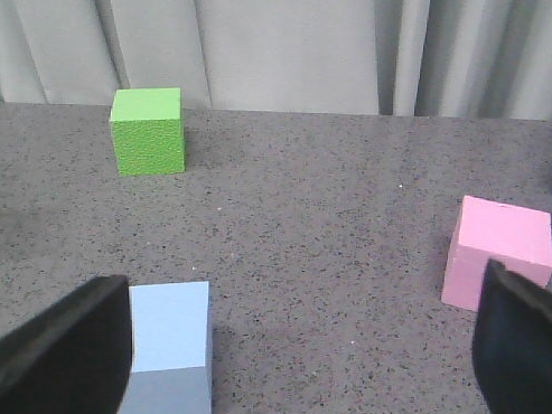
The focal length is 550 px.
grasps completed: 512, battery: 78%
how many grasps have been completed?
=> 512 grasps have been completed.
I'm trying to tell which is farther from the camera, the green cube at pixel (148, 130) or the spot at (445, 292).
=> green cube at pixel (148, 130)
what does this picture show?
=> it shows a green, a pale blue and a pink block on a speckled surface, with dark gripper fingers at the sides.
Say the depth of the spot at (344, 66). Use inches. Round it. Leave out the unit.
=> 24
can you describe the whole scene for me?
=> three plain blocks sit spread out on a speckled grey-brown surface: a green one at the back left, a pale blue one at the front left and a pink one on the right. behind them is a pale, folded backdrop that looks like a curtain. dark, blurry gripper fingers poke in at the lower left and right edges.
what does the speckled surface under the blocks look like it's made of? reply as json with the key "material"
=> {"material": "stone or a stone-like laminate"}
